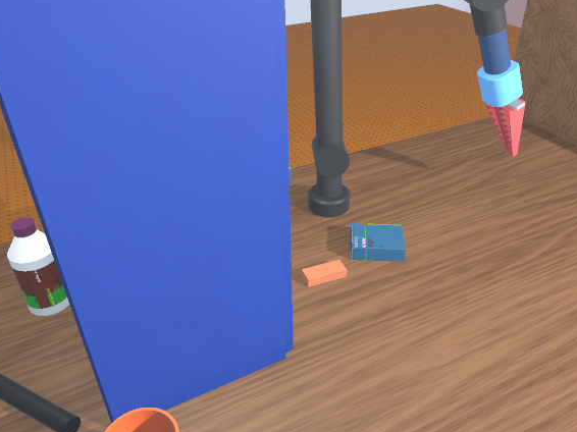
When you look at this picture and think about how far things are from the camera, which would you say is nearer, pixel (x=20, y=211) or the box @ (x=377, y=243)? the box @ (x=377, y=243)
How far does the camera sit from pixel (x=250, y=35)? 439 mm
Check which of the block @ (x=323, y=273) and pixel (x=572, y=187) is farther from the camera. pixel (x=572, y=187)
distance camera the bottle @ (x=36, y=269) 718 mm
